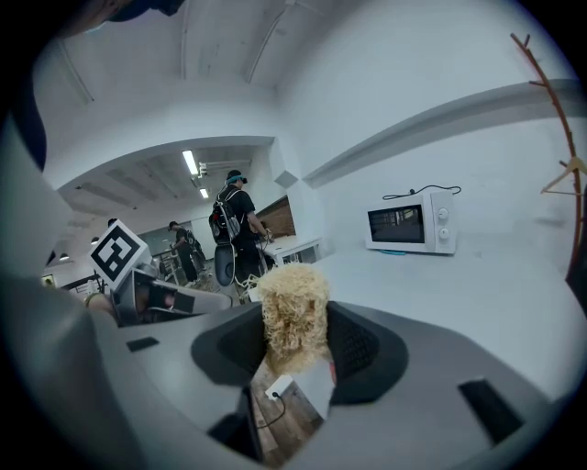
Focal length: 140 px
What distance is the spot at 353,124 from the camera at? (Unit: m)
0.875 m

When you look at this picture and think about how far things are from the camera, which would you say is nearer, the spot at 195,207 or the spot at 400,130?
the spot at 400,130

How far from the camera would you say the spot at 324,233 is? (Unit: m)
1.731 m

Between the spot at 353,124 and the spot at 406,161, how far is it? (Unit: m)
0.493 m

The spot at 176,191 to the spot at 324,233, how far? (Unit: m)
5.788 m

Who's closer to the camera, the spot at 354,130 or the spot at 406,161?
the spot at 406,161

